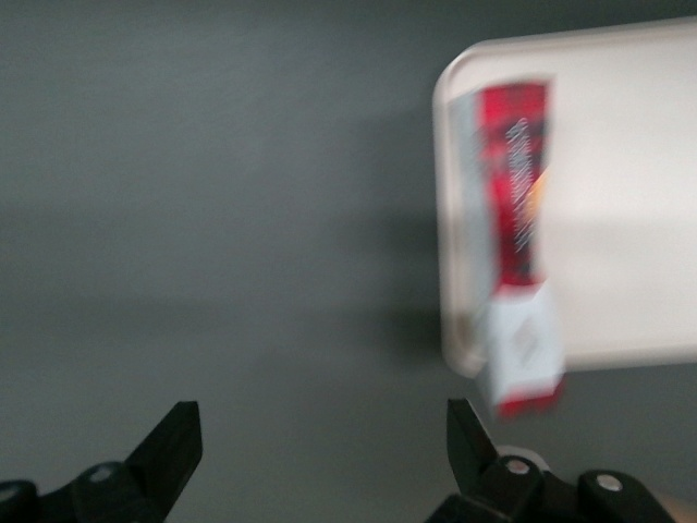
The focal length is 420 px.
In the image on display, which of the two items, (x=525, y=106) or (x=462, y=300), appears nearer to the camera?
(x=525, y=106)

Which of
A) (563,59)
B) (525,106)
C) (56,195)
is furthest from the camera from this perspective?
(56,195)

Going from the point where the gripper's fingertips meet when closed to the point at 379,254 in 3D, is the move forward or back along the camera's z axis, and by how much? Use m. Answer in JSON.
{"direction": "forward", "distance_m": 0.196}

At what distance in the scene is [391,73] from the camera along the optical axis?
1.074ft

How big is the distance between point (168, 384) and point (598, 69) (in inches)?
17.71

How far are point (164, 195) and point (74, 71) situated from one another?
114 millimetres

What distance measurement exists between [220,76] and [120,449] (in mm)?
353

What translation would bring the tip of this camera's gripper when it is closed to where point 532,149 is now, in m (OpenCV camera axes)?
(0.121, -0.123, 0.090)

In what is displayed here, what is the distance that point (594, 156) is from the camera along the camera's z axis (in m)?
0.339

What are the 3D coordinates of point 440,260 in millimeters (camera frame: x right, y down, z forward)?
(76, -5, 361)

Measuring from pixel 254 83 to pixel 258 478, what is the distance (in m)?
0.362

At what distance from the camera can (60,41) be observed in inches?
12.74

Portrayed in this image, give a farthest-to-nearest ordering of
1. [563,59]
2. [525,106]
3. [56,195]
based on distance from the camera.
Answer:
[56,195], [563,59], [525,106]

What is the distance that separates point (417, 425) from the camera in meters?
0.398

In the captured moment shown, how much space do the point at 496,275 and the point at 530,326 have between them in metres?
0.039

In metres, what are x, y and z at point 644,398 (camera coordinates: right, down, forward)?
(0.271, 0.121, 0.389)

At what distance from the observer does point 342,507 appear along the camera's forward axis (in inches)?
16.55

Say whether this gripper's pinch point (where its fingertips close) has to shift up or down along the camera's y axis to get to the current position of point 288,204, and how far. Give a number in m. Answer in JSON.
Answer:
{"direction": "up", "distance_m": 0.105}

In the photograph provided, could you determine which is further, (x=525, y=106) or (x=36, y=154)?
(x=36, y=154)

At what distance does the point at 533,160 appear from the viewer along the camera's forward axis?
0.837 ft

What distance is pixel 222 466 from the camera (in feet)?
1.344

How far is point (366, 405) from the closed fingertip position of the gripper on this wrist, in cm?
24.4

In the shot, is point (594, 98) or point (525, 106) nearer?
point (525, 106)

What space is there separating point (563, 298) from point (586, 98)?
0.536ft

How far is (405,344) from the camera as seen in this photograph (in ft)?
1.242

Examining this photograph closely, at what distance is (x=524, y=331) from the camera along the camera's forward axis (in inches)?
10.46

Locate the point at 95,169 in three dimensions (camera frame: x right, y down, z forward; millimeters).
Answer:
(-211, -80, 345)
